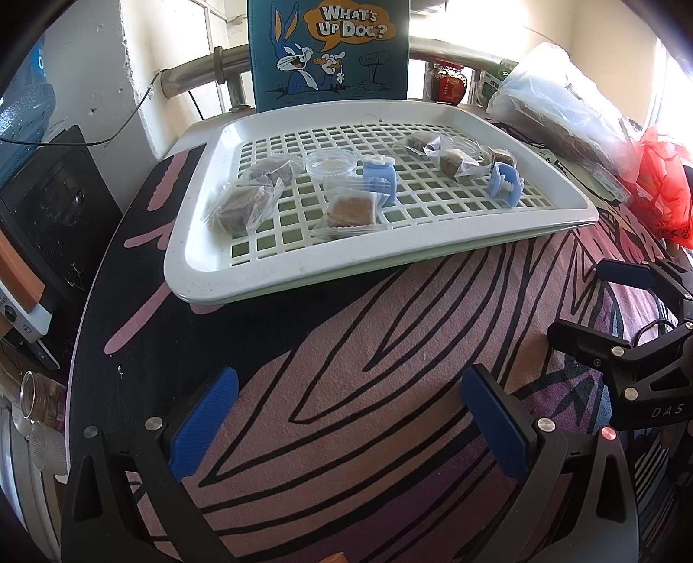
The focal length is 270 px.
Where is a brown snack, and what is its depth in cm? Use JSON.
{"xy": [347, 211], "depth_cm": 13.1}
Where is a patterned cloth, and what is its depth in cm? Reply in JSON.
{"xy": [350, 444], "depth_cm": 9.5}
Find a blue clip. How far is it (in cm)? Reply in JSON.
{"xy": [506, 184], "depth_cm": 16.5}
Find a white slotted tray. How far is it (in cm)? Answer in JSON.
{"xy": [287, 260], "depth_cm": 10.3}
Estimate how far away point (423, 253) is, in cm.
10.9
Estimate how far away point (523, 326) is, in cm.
12.5
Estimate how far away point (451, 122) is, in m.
0.284
